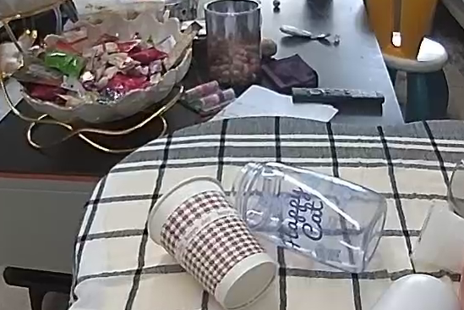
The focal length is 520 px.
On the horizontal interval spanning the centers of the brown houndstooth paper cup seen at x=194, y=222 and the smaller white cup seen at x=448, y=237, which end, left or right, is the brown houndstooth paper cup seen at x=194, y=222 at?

left

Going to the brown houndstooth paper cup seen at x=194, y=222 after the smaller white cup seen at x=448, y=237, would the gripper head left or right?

left

